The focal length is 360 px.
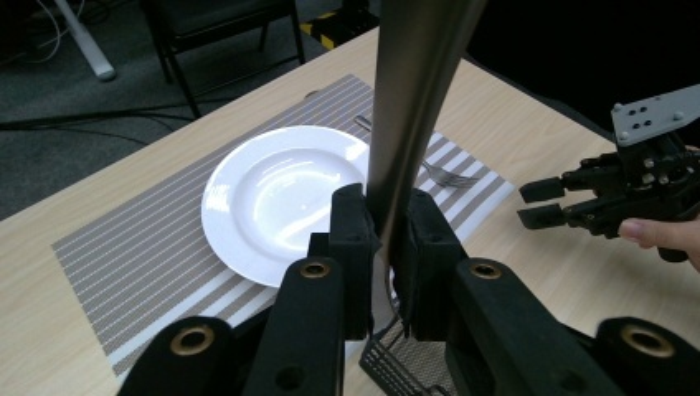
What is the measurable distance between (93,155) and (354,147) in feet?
4.015

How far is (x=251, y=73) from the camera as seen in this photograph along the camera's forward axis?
1.474 m

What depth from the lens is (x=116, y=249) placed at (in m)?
0.383

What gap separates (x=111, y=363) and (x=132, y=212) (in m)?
0.165

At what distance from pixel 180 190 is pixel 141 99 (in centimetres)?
123.6

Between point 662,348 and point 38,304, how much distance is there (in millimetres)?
465

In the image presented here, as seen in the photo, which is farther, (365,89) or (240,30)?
(240,30)

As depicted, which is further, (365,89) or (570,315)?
(365,89)

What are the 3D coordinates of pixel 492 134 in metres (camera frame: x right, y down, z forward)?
(0.200, -0.089, 0.500)

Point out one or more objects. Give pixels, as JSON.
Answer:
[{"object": "table knife", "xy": [413, 108]}]

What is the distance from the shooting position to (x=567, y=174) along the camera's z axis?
367 millimetres

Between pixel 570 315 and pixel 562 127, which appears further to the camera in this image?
pixel 562 127

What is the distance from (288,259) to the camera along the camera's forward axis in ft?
1.185

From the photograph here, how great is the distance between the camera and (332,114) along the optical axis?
513 millimetres

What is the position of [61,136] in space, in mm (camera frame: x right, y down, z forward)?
(-1049, -226, 1293)

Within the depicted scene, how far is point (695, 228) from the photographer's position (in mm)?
275

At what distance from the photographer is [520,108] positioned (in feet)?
1.755

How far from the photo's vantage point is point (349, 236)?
0.080 meters
